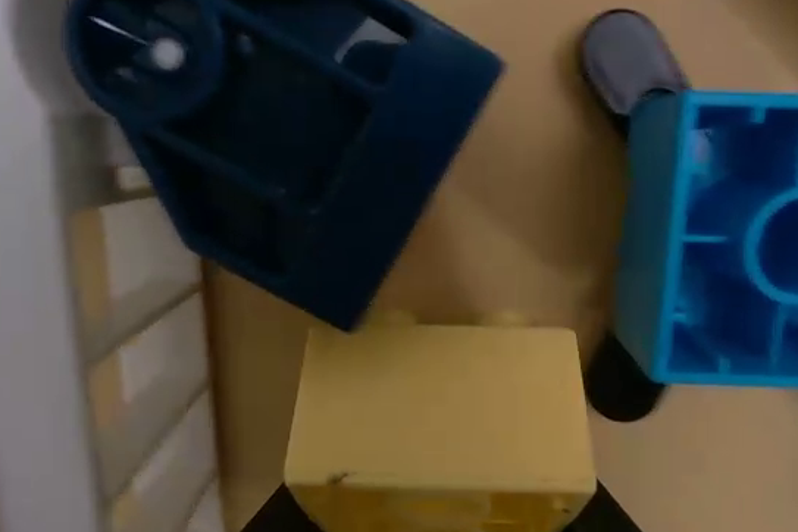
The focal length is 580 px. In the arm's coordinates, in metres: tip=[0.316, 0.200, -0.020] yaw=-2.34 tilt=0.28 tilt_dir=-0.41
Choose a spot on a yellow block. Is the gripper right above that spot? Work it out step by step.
Yellow block: pixel (438, 410)
Going straight down, the gripper lands at: (437, 476)
Error right in the picture ~ 0.002 m
Error up in the picture ~ 0.022 m
Picture right, in the arm's axes = (cos(yaw), sin(yaw)) = (cos(-2.34), sin(-2.34)) = (-0.696, -0.718)
Picture up, in the arm's axes = (-sin(yaw), cos(yaw)) = (0.718, -0.696)
Move = error right * picture right + error up * picture up = 0.002 * (-0.696, -0.718) + 0.022 * (0.718, -0.696) = (0.014, -0.017) m
New position = tip + move = (0.316, 0.200) + (0.014, -0.017) = (0.330, 0.183) m
Length of the move = sqrt(0.014**2 + (-0.017)**2) = 0.022 m
Lined up (within 0.02 m)? 0.022 >= 0.02, so no
